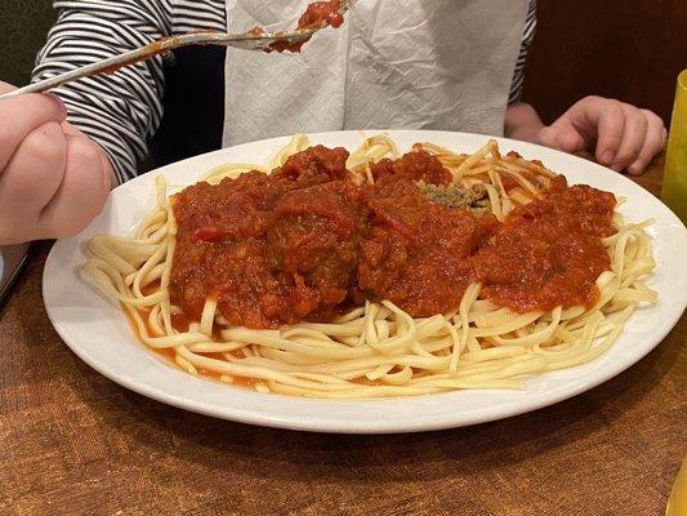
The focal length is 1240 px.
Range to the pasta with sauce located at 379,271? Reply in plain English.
Around 56.4 cm.
